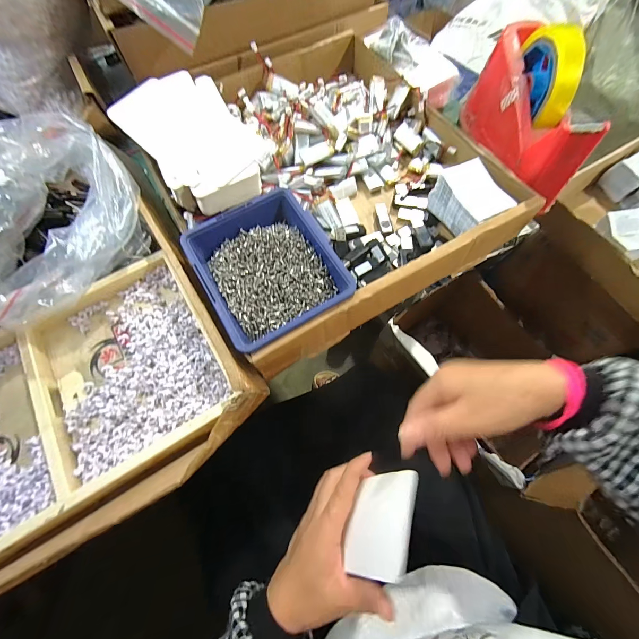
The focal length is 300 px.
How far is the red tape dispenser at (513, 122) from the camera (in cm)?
33.0
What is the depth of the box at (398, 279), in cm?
34.5
